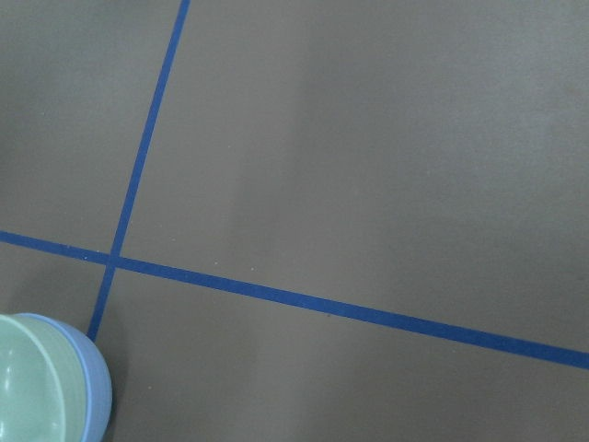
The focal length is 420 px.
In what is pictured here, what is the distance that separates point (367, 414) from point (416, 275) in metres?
0.104

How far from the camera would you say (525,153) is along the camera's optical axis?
311mm

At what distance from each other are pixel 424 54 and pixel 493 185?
0.123 meters

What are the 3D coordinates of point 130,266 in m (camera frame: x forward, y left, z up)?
(0.375, 0.145, -0.041)

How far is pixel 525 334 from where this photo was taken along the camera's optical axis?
28.5 cm

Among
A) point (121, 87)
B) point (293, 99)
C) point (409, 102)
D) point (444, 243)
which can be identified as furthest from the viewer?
point (121, 87)

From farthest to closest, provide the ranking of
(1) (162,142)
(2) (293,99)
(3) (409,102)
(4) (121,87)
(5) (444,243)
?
1. (4) (121,87)
2. (1) (162,142)
3. (2) (293,99)
4. (3) (409,102)
5. (5) (444,243)

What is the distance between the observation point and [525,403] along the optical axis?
27.6cm

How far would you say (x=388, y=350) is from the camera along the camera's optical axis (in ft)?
0.999

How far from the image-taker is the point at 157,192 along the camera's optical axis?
1.264ft

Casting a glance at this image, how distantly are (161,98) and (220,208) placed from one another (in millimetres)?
131

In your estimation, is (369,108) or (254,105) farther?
(254,105)

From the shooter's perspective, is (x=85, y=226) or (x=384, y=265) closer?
(x=384, y=265)

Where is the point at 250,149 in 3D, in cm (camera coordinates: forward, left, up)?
(37.1, 3.8, 6.1)

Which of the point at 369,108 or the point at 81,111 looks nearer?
the point at 369,108

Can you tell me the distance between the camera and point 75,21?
0.462m

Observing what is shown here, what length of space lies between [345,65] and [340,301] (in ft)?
0.654

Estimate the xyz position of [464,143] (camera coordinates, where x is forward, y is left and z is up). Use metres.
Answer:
(0.324, -0.130, 0.058)

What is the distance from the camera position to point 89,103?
0.430 m

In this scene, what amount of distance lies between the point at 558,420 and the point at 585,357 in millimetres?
44

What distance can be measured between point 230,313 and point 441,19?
298mm

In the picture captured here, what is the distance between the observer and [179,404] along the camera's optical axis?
33.6cm

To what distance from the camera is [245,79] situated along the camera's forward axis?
38.8 cm
